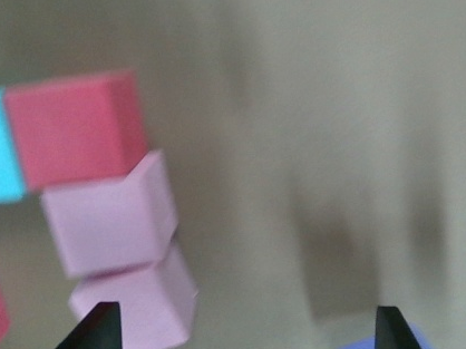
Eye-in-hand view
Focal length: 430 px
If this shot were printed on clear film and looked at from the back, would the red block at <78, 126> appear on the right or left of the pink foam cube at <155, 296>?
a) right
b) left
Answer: a
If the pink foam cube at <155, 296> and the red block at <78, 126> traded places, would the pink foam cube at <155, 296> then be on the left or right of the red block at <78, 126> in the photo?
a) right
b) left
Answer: b
